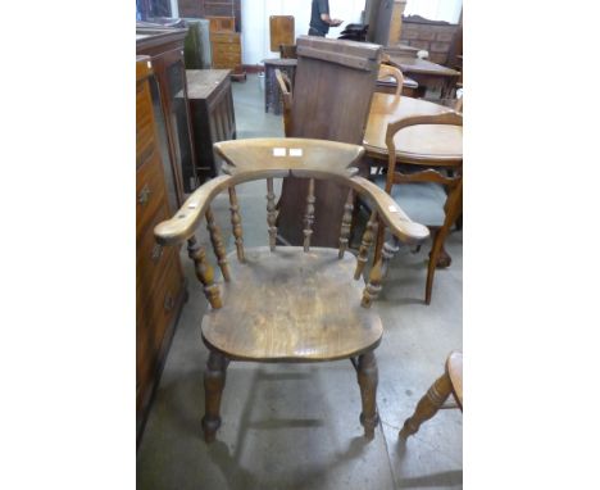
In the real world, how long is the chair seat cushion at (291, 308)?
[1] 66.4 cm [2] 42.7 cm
[2] 42.7 cm
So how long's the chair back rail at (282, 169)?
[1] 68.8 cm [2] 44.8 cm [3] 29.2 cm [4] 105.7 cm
[1] 68.8 cm
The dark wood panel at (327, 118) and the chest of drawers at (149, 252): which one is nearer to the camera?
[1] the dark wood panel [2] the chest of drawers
[2] the chest of drawers
